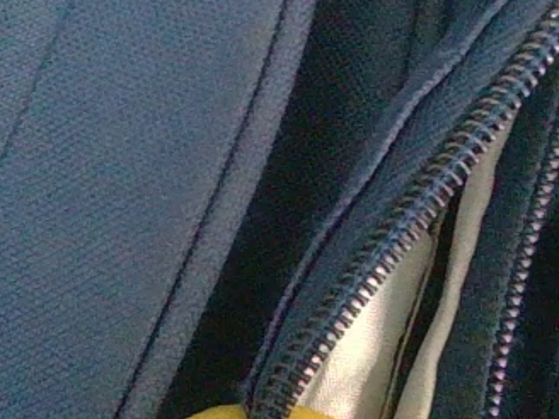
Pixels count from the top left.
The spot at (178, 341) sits 83 millimeters from the camera.
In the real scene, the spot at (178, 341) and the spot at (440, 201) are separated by 36 millimeters, point to point.
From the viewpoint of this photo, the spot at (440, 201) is 79 millimeters away.
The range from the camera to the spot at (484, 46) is 86 millimeters.
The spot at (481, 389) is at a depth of 99 millimeters.
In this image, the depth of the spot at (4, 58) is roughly 84 millimeters.
